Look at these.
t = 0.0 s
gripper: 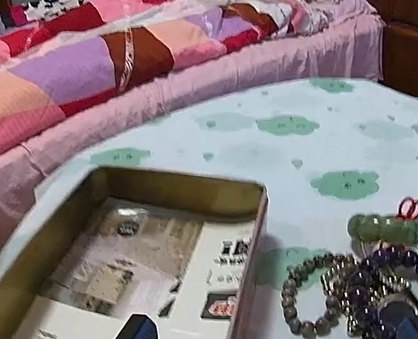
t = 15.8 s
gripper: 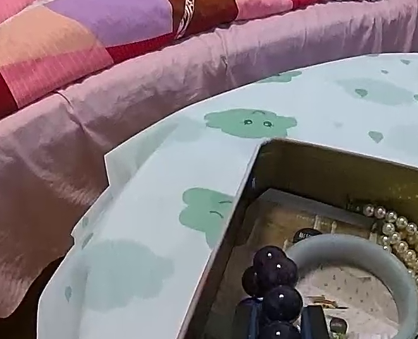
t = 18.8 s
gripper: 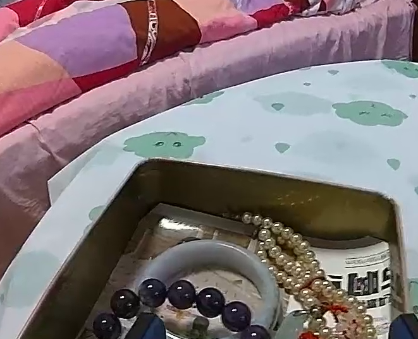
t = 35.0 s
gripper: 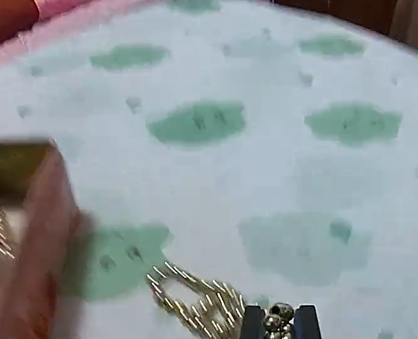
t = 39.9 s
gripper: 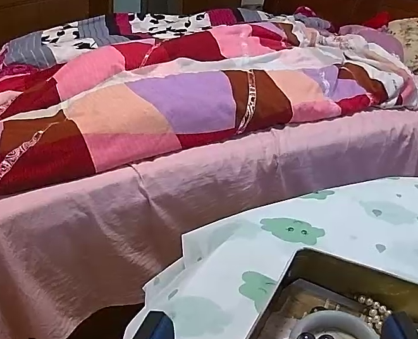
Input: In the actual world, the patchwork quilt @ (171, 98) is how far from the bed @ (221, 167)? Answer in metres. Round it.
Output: approx. 0.21 m
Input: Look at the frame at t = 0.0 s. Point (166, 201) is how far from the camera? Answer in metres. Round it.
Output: approx. 0.33 m
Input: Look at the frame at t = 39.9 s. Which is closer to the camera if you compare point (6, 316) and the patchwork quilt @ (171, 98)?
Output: point (6, 316)
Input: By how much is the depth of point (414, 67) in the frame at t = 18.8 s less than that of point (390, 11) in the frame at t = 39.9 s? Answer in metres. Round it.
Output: 1.47 m
